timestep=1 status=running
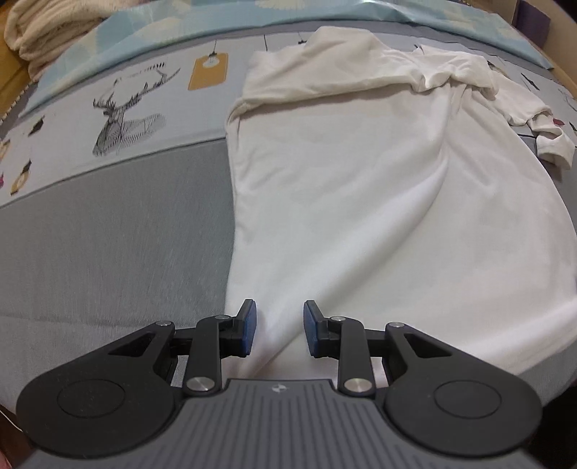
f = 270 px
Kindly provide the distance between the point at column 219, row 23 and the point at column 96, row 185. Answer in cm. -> 51.3
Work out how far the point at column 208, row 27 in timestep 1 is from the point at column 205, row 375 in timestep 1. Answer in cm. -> 73.8
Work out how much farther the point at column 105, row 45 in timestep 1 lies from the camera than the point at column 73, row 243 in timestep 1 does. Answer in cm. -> 21.1
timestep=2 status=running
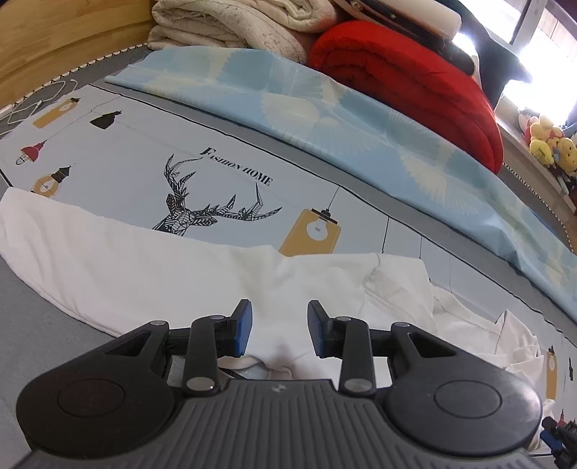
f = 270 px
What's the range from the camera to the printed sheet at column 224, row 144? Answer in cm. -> 42.6
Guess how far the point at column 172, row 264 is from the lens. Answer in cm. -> 28.0
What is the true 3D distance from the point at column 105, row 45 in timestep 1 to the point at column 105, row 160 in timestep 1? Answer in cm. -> 52.9
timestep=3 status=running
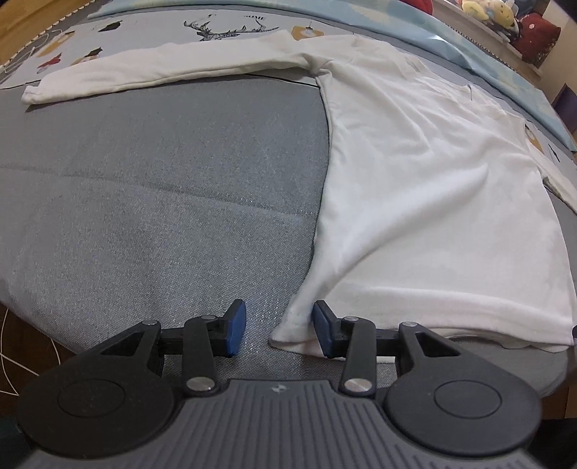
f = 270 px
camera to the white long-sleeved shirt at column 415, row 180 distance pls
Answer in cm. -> 25.0
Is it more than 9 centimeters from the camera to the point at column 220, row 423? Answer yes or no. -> no
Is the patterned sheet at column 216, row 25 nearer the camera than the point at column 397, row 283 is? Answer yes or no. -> no
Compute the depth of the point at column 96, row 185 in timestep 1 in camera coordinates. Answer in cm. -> 33.2
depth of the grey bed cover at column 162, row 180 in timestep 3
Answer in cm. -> 21.2
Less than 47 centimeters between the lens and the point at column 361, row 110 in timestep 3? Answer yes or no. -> yes
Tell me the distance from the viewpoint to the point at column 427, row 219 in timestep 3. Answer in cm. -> 22.9
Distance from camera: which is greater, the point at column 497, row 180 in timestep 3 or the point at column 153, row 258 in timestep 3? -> point at column 497, row 180 in timestep 3
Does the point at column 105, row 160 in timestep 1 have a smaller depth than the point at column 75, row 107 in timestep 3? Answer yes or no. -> no
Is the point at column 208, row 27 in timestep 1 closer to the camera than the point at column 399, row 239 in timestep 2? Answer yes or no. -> no
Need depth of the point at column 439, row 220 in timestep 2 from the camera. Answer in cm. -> 45.7
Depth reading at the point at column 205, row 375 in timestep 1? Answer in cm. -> 6.5
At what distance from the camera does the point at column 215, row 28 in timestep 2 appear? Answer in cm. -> 54.2
